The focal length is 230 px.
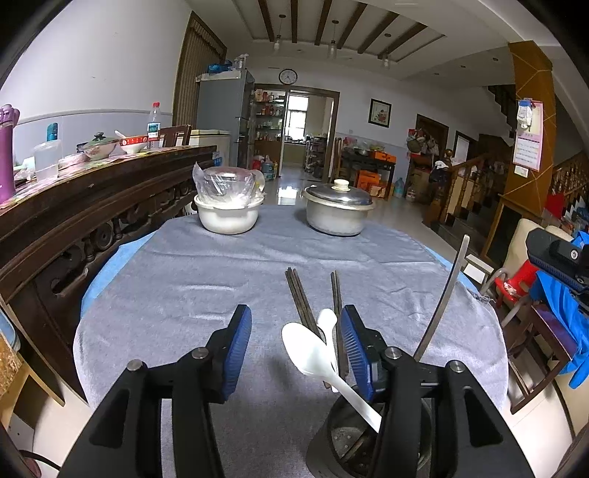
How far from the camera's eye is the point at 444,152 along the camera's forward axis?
4173 millimetres

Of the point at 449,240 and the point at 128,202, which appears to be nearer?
the point at 128,202

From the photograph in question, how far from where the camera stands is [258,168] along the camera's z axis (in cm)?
408.6

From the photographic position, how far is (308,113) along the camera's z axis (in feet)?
13.713

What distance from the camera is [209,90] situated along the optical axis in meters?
2.262

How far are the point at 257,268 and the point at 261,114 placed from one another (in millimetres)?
4670

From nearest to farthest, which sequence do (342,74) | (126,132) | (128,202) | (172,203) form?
(128,202)
(172,203)
(126,132)
(342,74)

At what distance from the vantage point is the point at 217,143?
197.3cm

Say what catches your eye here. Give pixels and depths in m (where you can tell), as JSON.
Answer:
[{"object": "white spoon", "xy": [313, 355]}, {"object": "metal utensil holder", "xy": [363, 438]}, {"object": "lidded metal pot", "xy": [337, 213], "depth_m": 0.576}, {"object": "blue cloth", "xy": [560, 302]}, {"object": "metal utensil handle", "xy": [444, 294]}, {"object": "dark wooden sideboard", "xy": [74, 206]}]

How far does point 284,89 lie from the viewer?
3724 mm

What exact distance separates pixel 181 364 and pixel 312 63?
5.141 meters

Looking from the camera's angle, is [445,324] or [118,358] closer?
[118,358]

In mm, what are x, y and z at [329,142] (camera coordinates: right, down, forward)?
(743, -2289, 4298)

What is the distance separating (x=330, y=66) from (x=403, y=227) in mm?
3645

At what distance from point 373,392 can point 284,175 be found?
4.830 m

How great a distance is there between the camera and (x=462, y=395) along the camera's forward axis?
4.5cm

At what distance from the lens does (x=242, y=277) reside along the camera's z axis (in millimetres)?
399

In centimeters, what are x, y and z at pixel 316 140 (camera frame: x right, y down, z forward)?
(48.8, -244.5, 451.0)
